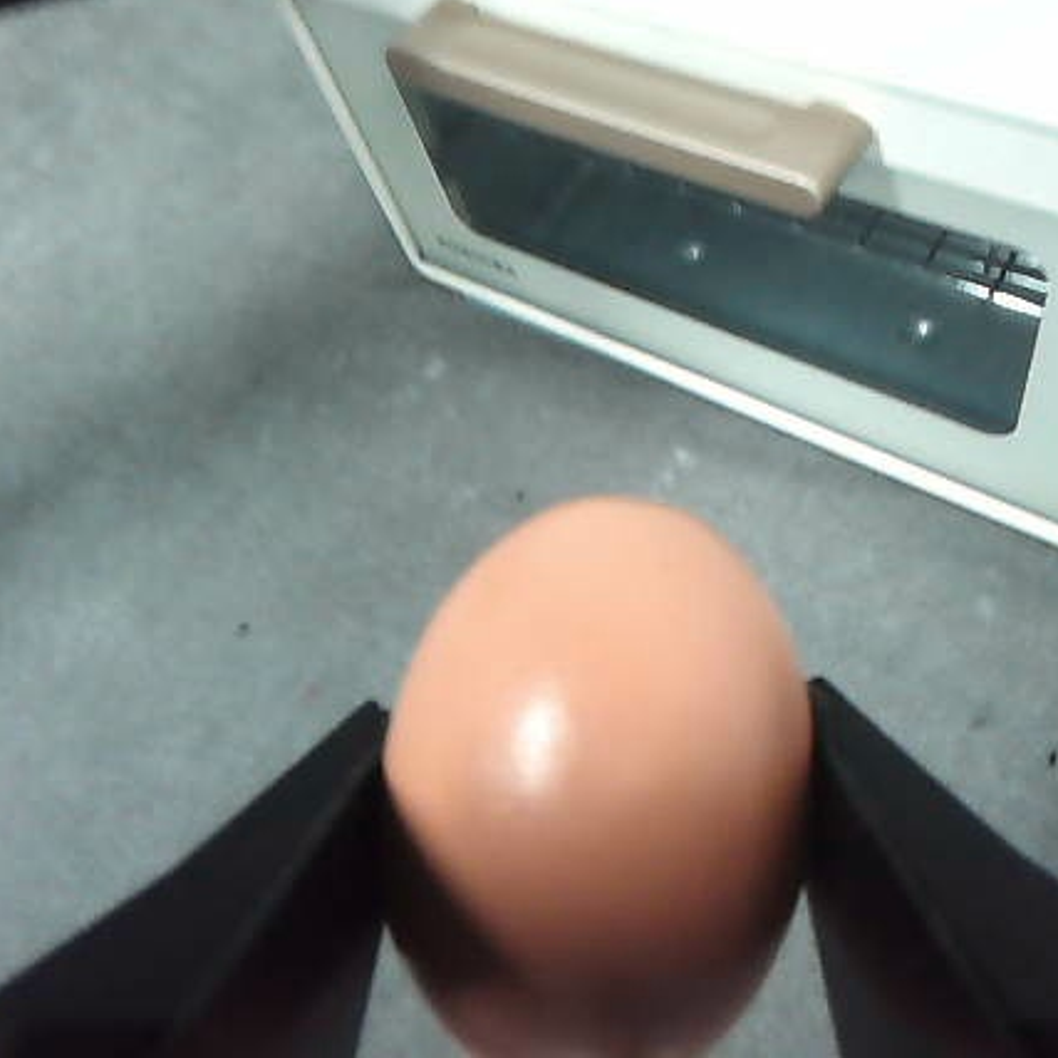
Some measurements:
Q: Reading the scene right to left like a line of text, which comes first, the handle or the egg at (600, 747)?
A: The handle.
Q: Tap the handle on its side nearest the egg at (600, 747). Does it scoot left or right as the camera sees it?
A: Right.
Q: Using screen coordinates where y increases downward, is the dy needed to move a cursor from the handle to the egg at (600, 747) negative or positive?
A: Positive.
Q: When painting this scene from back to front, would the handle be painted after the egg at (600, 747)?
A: No.
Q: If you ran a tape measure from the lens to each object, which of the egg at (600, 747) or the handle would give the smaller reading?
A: The egg.
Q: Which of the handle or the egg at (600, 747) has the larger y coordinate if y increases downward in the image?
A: The egg.
